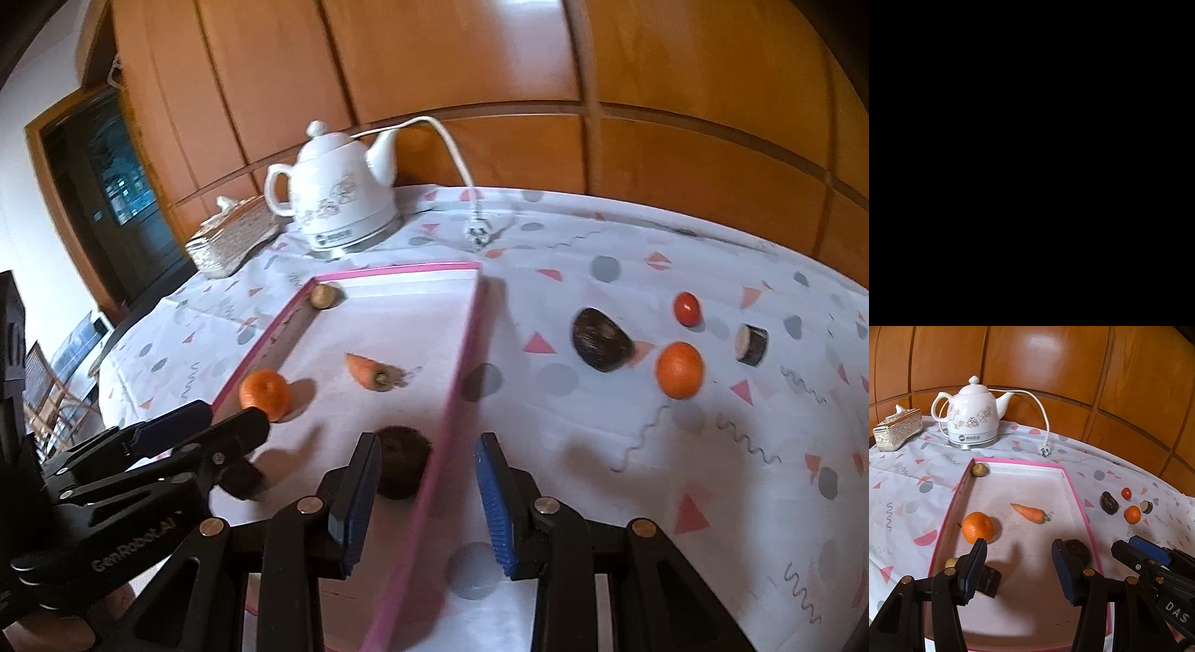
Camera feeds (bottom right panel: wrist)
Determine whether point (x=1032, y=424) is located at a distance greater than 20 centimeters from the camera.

yes

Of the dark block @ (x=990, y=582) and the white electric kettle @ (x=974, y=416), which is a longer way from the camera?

white electric kettle

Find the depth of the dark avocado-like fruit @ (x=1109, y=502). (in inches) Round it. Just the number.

11

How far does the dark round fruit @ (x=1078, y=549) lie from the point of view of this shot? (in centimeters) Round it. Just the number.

17

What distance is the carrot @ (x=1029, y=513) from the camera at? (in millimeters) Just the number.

219

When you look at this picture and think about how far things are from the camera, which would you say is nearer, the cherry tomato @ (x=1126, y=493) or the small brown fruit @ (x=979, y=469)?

small brown fruit

